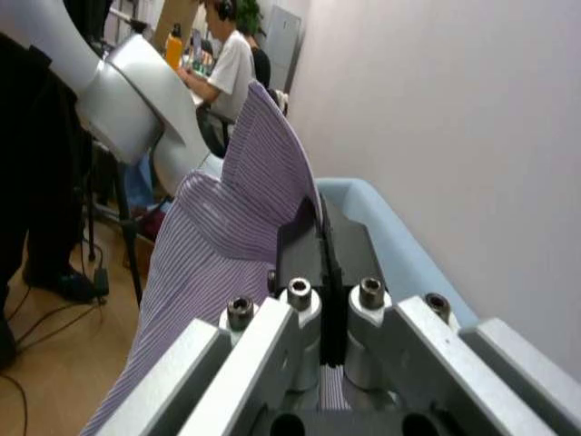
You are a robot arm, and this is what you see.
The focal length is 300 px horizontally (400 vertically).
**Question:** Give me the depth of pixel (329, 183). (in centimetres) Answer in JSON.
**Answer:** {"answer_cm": 149.1}

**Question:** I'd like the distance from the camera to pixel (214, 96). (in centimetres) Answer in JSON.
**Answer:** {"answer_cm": 190.0}

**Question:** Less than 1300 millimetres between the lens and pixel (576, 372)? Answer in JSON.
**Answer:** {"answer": true}

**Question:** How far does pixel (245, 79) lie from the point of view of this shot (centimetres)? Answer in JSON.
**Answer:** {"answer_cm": 194.2}

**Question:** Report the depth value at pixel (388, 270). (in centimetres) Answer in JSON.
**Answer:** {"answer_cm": 105.7}

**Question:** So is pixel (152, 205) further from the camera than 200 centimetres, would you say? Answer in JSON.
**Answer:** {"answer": false}

